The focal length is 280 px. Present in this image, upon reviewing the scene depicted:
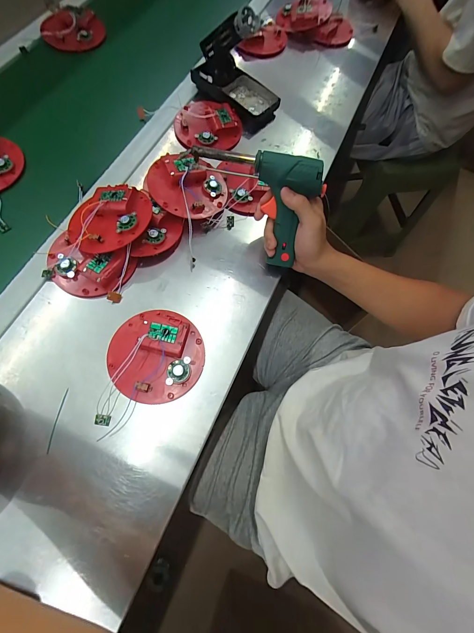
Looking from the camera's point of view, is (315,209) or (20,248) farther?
(20,248)

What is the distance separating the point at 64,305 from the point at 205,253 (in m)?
0.21

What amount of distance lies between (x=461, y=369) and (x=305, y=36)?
0.81 metres

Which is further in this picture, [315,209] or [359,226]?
[359,226]

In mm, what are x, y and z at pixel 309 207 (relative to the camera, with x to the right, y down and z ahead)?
(94, -140, 368)

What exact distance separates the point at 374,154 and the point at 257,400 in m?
0.88

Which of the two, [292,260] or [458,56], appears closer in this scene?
[292,260]

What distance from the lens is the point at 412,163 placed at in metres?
0.95

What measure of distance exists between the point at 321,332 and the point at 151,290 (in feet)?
1.05

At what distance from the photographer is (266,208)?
1.289ft

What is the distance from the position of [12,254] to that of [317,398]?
0.55 meters

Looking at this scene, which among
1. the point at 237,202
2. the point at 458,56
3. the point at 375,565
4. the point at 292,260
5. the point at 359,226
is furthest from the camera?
the point at 359,226

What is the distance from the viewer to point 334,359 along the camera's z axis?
517mm

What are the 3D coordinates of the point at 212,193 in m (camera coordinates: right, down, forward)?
(-0.038, -0.191, 0.444)

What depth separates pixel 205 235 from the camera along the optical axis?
0.44 meters

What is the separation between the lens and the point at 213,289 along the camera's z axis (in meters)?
0.42

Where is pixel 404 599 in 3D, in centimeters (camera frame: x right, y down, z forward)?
(9.8, 16.6, 16.7)

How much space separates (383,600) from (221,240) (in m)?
0.42

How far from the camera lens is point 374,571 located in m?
0.20

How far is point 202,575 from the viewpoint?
2.925 ft

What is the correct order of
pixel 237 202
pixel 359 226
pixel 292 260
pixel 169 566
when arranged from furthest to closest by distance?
pixel 359 226 > pixel 169 566 > pixel 237 202 > pixel 292 260

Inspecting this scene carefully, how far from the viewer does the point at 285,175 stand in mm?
358

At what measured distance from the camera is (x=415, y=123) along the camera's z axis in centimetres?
83.5
